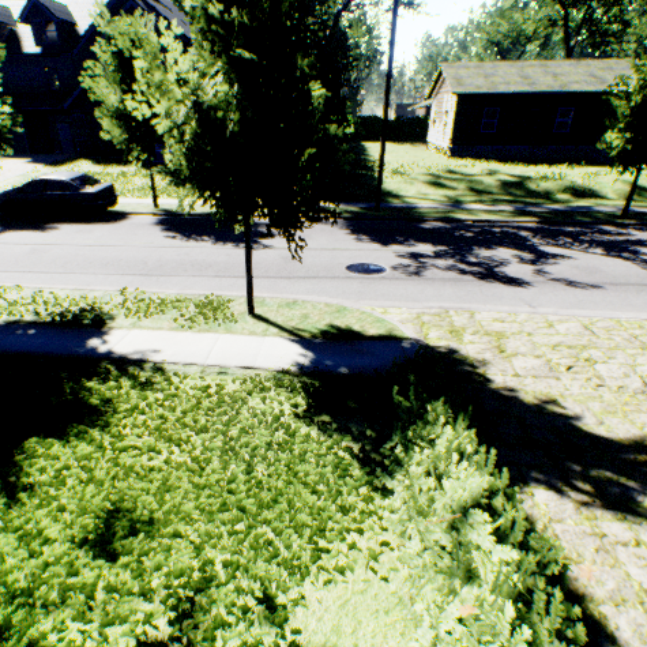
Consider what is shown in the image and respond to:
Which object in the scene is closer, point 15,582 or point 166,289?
point 15,582

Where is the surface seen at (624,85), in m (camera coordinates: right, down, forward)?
(10.17, -8.09, 16.14)

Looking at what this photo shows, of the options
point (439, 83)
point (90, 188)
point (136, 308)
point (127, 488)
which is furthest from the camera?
point (439, 83)

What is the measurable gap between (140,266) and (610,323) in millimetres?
11314

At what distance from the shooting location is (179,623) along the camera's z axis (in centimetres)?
286

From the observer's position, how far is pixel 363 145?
4705 centimetres

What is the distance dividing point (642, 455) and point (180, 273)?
10.2m

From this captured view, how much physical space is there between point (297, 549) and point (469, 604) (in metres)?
1.35

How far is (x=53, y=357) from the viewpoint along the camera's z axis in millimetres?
7076

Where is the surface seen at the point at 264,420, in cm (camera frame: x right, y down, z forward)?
(-79, 128, 565)

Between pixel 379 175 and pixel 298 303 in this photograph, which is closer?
pixel 298 303

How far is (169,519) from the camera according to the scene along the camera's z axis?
391 cm

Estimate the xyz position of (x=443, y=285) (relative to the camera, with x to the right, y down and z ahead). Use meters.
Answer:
(2.90, -0.92, 11.06)

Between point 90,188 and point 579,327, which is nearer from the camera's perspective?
point 579,327

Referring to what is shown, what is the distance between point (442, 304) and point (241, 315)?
14.5ft

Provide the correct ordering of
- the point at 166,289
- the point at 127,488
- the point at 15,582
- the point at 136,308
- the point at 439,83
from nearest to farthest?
the point at 15,582 < the point at 127,488 < the point at 136,308 < the point at 166,289 < the point at 439,83

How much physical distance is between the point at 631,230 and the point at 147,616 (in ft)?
63.3

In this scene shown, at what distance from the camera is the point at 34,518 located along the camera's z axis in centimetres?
376

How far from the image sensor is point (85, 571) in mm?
3300

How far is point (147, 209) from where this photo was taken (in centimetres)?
1887

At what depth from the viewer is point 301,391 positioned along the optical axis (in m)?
6.49

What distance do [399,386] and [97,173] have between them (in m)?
27.8

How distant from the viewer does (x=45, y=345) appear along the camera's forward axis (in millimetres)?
7473
